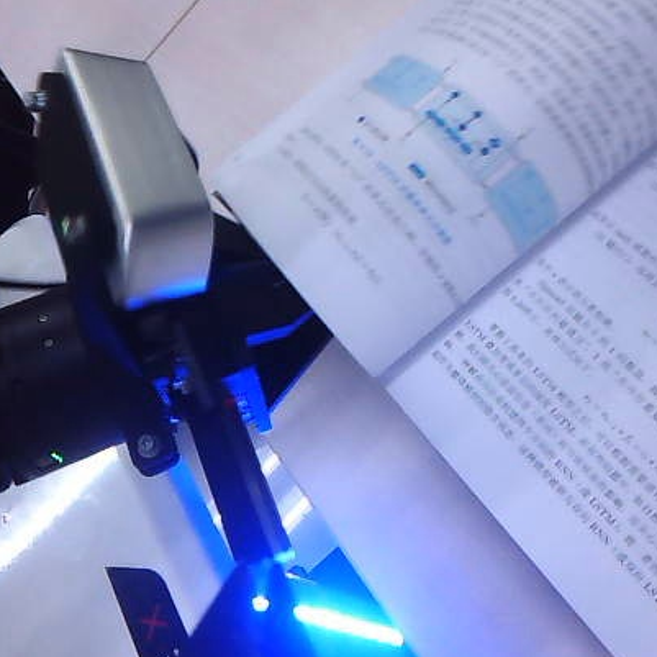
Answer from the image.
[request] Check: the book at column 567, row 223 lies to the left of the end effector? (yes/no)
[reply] no
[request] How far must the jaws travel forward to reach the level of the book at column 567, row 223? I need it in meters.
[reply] 0.203
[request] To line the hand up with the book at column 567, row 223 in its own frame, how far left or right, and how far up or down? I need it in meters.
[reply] right: 0.096, down: 0.052
